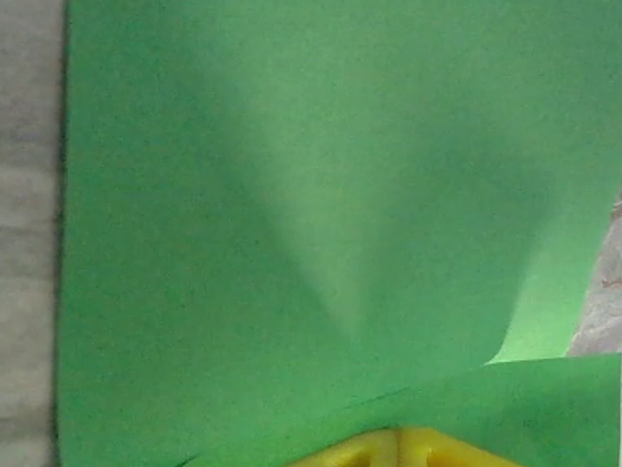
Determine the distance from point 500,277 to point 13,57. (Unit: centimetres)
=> 7.8
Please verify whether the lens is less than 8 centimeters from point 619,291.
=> No.
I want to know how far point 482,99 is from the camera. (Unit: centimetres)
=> 8.2
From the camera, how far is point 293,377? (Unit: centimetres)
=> 7.5
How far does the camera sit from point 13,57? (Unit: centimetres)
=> 4.6
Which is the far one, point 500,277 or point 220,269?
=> point 500,277
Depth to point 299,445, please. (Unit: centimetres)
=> 7.9
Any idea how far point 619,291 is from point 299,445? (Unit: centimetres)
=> 10.2
